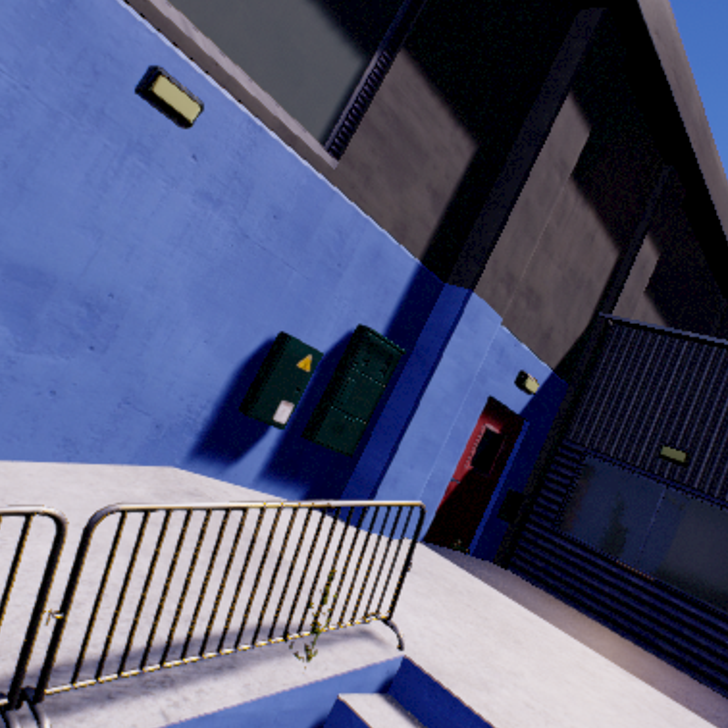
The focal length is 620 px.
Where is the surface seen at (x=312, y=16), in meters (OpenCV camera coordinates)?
(-0.51, -3.73, 6.53)

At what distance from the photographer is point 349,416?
7946 millimetres

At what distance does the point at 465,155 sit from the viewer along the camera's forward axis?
834 cm

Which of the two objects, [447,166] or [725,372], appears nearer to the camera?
[447,166]

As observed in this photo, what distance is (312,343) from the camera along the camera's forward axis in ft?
24.7

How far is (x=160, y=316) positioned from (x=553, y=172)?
6038mm

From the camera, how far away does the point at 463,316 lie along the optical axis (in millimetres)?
8425

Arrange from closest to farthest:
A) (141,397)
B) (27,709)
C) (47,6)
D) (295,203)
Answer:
(27,709) → (47,6) → (141,397) → (295,203)

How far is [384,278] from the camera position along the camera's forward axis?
26.2 feet

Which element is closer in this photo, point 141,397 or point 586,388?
point 141,397

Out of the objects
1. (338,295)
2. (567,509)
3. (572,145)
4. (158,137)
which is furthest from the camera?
(567,509)

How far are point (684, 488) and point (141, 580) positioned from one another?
8.43 meters

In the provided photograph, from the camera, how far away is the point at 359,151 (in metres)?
7.21

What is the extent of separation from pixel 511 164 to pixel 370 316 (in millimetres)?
3244

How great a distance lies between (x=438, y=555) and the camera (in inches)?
355

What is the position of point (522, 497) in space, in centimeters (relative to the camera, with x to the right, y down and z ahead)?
(288, 236, 1083)

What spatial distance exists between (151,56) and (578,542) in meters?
9.30

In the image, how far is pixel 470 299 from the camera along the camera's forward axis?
8.44m

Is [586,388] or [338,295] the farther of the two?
[586,388]

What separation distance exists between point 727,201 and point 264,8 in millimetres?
10974

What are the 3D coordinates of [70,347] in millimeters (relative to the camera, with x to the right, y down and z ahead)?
(-2536, -171, 5835)

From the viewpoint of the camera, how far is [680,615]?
29.3 ft

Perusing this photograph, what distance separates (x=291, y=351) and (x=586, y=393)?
21.3ft
